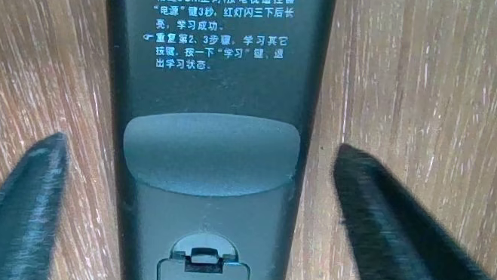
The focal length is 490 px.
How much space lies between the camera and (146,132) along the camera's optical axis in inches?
3.78

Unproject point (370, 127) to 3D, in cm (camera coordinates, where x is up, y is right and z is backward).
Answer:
(0.3, 3.2, -13.9)

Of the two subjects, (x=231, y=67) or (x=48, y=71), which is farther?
(x=48, y=71)

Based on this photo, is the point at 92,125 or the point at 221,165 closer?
the point at 221,165

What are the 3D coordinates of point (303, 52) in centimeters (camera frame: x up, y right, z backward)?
(1.6, 1.0, -9.4)

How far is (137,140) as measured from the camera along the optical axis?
0.316 feet

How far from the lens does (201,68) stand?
0.303ft

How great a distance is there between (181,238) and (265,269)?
2.0cm

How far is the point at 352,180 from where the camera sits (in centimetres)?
10.6

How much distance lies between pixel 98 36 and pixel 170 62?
0.122 ft

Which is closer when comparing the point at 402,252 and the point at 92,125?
the point at 402,252

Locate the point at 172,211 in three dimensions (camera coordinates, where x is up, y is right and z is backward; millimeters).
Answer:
(-15, -16, -103)

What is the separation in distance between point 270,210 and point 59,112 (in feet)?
0.21

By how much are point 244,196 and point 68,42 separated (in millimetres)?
59

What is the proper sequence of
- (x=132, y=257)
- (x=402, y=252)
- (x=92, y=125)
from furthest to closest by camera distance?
(x=92, y=125) → (x=132, y=257) → (x=402, y=252)

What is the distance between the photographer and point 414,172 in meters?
0.15

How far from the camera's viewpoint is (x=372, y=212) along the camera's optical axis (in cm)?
9.7

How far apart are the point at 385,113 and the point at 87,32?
0.08m

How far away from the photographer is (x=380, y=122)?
0.453 ft

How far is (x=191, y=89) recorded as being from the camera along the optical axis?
0.09 meters

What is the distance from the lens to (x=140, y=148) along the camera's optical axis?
9.7cm

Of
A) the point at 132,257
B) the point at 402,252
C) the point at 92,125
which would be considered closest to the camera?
the point at 402,252

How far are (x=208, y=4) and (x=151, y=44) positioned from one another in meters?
0.01
